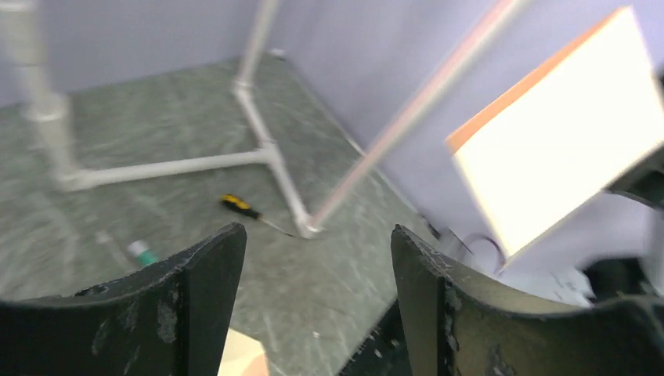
Distance from point x=73, y=84 to point x=592, y=247? (in centimetres) Tell me briefly.
Around 108.6 cm.
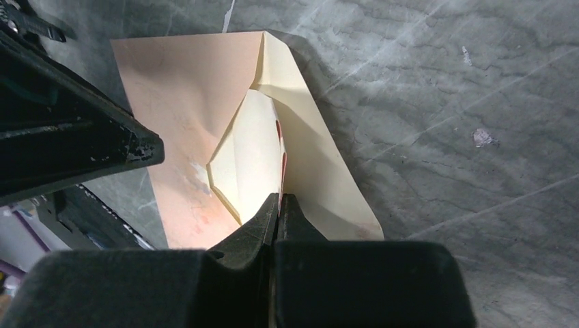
Distance from point x=480, y=98 to point x=275, y=23? (in centimetres) Tell me briefly.
Around 8.5 cm.
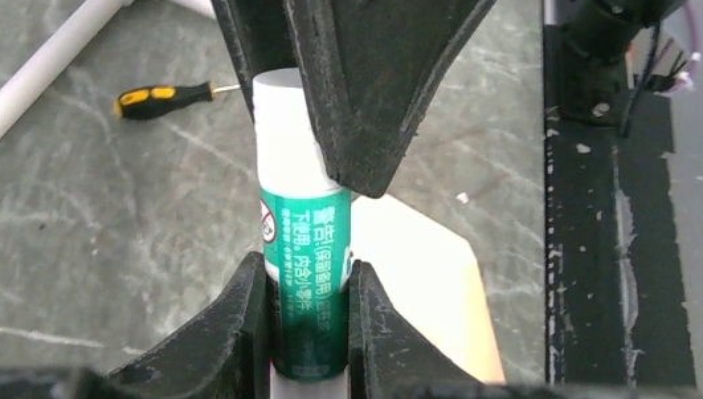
Distance from point x=297, y=269 to point x=295, y=361? (in centimetres) Tell me briefly.
Around 3.6 cm.
